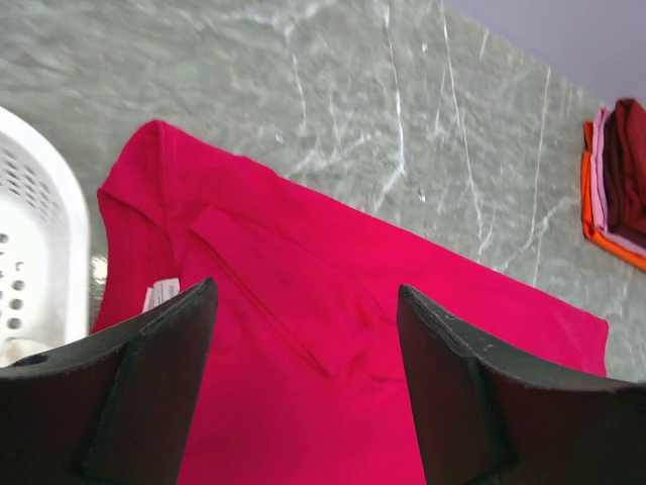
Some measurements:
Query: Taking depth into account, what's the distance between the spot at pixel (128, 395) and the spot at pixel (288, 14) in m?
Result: 0.409
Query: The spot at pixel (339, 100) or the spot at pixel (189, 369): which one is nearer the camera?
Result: spot at pixel (189, 369)
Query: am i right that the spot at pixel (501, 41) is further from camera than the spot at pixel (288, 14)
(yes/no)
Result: Yes
